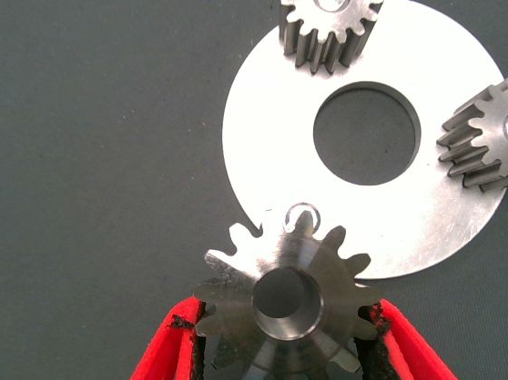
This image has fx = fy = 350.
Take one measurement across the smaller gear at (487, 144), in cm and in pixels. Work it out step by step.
Real size ≈ 4.5 cm
Endpoints: (487, 88), (487, 189)
Size in the image = 189 - 88 = 101 px
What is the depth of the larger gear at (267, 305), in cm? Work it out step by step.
Real size ≈ 3.9 cm
Endpoints: (208, 310), (378, 297)
Size in the image = sqrt((378 - 208)^2 + (310 - 297)^2) = 170 px
Distance from the camera = focal length * real size / size in the image = 350 * 3.9 / 170 = 8.0 cm
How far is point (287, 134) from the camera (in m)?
0.17
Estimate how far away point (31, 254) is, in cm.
18.7
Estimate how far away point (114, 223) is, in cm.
18.4
